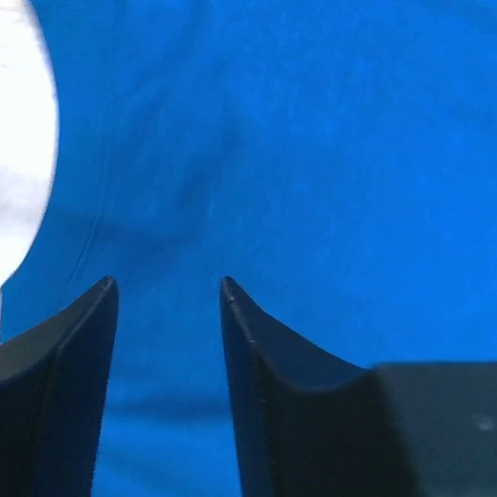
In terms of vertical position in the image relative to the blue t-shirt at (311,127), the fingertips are further down.
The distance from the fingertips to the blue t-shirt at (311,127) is 10.7 cm.
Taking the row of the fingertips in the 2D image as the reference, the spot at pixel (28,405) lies below it.
